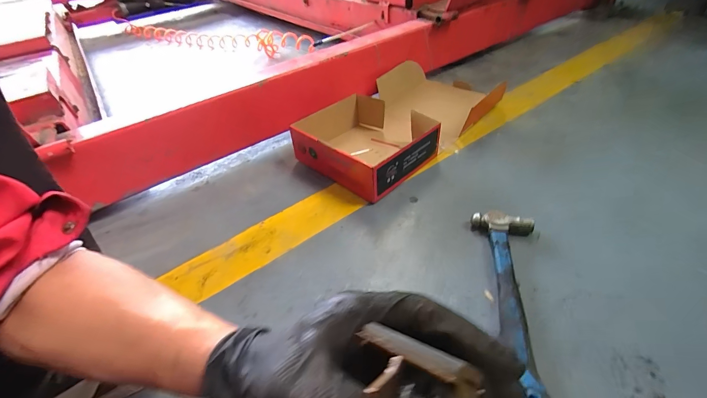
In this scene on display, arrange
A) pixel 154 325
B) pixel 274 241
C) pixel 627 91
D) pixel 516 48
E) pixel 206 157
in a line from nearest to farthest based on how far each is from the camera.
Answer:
pixel 154 325 < pixel 274 241 < pixel 206 157 < pixel 627 91 < pixel 516 48

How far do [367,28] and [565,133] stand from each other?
0.775 meters

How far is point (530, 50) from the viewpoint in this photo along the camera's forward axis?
131.4 cm

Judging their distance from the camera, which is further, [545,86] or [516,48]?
[516,48]

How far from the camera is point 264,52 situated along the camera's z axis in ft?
4.695

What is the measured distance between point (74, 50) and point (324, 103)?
4.572 feet

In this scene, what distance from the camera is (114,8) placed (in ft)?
5.881

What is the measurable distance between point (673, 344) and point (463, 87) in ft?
2.498

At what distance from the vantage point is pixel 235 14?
191.9cm

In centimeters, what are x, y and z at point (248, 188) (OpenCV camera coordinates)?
(-23.2, -2.3, 72.8)

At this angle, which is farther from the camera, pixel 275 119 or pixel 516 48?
pixel 516 48

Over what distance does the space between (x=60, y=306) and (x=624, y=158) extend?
3.111 feet

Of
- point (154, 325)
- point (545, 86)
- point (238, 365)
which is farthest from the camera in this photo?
point (545, 86)

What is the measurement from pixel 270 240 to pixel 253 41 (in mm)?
1133

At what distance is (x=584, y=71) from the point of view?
1.062 m

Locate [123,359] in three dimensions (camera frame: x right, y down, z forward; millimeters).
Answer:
(-164, 114, 236)

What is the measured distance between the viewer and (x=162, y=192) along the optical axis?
779mm

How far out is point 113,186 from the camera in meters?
0.691

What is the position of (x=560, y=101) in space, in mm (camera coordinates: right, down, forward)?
(564, -265, 898)

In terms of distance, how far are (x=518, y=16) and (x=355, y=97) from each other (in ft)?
2.637

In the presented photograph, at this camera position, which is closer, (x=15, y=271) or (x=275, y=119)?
(x=15, y=271)

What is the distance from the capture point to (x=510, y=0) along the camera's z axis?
1126 millimetres

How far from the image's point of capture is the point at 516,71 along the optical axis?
44.53 inches
